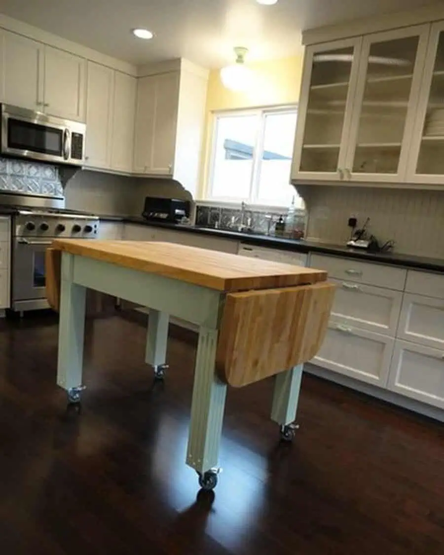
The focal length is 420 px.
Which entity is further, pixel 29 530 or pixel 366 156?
pixel 366 156

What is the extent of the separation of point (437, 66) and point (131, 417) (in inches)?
109

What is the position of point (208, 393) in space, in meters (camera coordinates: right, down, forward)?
(-0.05, 0.43, 1.56)

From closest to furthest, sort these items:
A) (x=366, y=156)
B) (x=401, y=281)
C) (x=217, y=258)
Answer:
(x=217, y=258), (x=401, y=281), (x=366, y=156)

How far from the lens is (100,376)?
2.57m

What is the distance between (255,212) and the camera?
4.00 m

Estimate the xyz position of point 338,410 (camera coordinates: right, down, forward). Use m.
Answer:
(0.69, 0.78, 2.46)

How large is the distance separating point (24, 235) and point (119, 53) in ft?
6.63

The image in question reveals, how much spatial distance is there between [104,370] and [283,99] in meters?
2.74

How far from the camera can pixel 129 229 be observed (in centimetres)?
429

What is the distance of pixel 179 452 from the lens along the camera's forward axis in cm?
186

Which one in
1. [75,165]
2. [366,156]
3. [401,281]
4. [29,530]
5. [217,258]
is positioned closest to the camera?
[29,530]

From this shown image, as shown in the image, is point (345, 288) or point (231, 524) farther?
point (345, 288)

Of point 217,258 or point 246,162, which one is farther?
point 246,162

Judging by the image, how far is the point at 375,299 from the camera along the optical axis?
2.62 metres

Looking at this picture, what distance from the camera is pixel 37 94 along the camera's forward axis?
372 cm

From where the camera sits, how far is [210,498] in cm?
158

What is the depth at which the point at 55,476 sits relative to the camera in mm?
1592

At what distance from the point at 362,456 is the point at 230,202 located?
2801mm

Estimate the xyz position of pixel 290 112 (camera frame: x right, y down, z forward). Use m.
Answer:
(0.62, -1.49, 3.77)

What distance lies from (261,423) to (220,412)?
2.23 ft

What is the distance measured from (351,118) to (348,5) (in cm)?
69

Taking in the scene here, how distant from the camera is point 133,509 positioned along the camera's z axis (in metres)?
1.46
